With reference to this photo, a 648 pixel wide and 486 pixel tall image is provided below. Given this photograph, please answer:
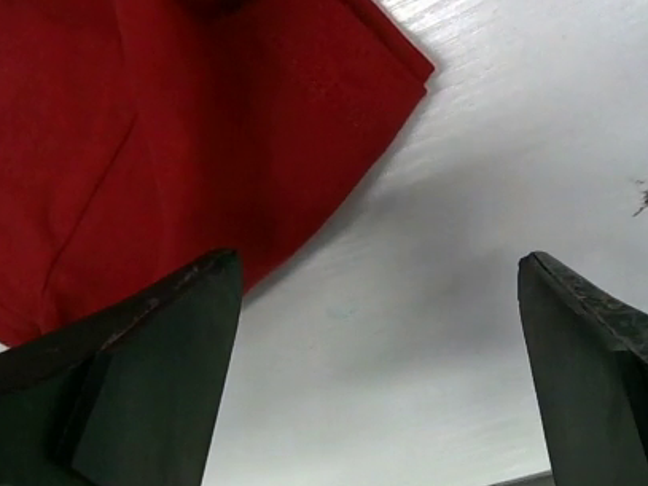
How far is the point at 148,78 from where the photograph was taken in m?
0.167

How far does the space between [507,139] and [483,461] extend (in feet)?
0.345

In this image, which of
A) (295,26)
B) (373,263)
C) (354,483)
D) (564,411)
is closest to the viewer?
(564,411)

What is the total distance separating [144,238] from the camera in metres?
0.213

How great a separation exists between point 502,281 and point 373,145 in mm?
55

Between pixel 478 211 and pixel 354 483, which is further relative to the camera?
pixel 354 483

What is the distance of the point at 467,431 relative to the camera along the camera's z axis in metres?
0.200

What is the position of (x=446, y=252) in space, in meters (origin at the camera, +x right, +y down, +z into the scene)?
(0.036, 0.003, 0.182)

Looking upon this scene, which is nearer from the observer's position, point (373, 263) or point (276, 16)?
point (276, 16)

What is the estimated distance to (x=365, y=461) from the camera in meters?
0.217

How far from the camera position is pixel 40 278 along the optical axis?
0.234 meters

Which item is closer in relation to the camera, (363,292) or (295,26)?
(295,26)

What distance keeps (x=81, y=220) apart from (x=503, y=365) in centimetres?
14.6

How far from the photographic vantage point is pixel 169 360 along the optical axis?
0.381 ft

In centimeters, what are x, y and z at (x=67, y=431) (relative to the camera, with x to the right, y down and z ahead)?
(-3.2, 2.3, 8.4)

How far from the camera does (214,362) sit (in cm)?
14.1

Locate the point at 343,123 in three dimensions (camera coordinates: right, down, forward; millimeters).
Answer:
(6, -34, 175)

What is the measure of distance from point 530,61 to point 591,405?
0.318 feet

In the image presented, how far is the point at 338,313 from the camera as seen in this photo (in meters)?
0.201

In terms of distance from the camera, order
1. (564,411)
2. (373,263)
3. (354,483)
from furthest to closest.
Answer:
(354,483) → (373,263) → (564,411)

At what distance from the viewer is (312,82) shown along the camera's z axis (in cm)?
17.4

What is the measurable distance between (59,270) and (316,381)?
0.320ft

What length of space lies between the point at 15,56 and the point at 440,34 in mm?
138
